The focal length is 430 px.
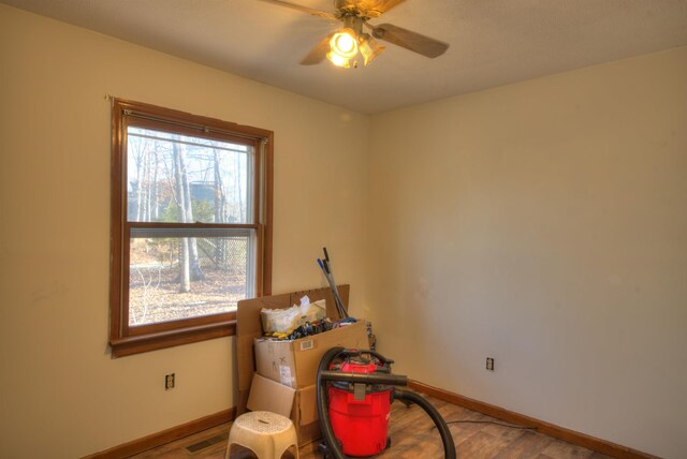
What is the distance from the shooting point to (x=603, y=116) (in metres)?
2.77

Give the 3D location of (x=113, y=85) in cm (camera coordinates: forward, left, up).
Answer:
(254, 137, 86)

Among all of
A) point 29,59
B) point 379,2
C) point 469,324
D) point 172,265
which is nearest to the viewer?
point 379,2

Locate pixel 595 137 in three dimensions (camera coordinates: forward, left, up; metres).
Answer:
(2.80, -1.66, 0.60)

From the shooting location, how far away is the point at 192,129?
2.92 meters

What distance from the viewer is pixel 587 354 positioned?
2.81 m

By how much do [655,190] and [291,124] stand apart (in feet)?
8.43

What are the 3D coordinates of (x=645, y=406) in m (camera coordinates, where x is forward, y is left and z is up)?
(2.60, -1.84, -1.08)

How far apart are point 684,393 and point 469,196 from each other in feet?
5.97

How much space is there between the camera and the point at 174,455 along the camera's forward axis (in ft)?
8.60

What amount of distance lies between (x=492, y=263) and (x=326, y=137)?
1763mm

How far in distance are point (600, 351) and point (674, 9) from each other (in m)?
1.99

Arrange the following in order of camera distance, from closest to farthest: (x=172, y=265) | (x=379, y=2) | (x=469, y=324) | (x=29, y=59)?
1. (x=379, y=2)
2. (x=29, y=59)
3. (x=172, y=265)
4. (x=469, y=324)

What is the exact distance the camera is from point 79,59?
2.42 metres

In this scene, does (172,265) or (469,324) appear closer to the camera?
(172,265)

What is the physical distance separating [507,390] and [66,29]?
3.70 metres

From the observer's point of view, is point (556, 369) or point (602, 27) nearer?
point (602, 27)

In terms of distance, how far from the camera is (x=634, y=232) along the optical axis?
2648mm

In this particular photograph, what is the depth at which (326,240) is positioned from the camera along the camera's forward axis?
12.5ft

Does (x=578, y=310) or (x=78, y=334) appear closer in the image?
(x=78, y=334)

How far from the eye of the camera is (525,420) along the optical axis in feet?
10.0

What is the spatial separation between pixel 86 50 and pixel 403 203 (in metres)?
2.60

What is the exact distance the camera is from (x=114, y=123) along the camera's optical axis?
2.52 m
